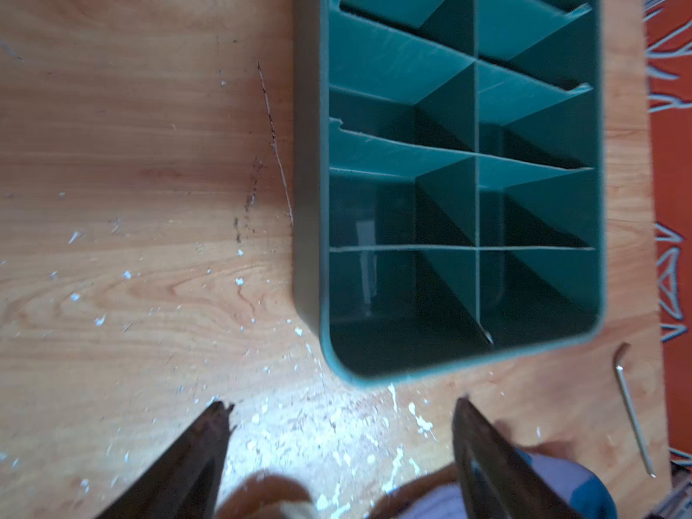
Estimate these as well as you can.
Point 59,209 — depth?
About 15.5 cm.
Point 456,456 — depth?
About 9.4 cm.
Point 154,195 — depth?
About 17.4 cm.
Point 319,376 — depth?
About 22.3 cm.
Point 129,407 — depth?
About 17.1 cm.
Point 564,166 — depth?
About 25.1 cm.
